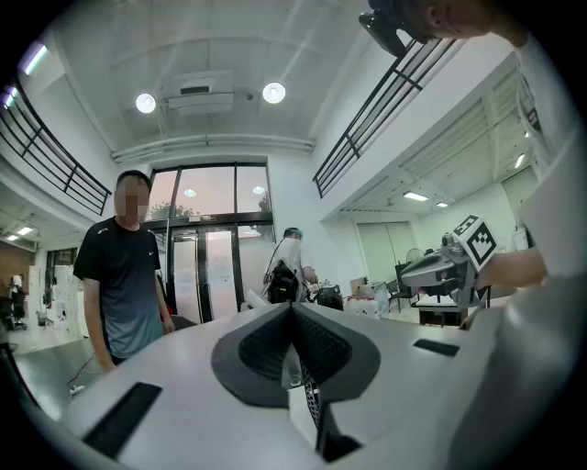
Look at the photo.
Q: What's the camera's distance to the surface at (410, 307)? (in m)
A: About 2.62 metres
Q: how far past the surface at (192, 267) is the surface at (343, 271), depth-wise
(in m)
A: About 0.73 metres
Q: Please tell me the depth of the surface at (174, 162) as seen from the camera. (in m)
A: About 3.08 metres
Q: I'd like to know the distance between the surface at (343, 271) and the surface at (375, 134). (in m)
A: About 3.15 metres
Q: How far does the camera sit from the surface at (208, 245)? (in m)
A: About 2.96 metres
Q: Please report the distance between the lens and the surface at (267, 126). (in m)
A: About 3.78 metres
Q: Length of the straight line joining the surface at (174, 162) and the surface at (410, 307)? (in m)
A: About 7.61 metres
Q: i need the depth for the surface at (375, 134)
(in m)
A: About 1.89 metres
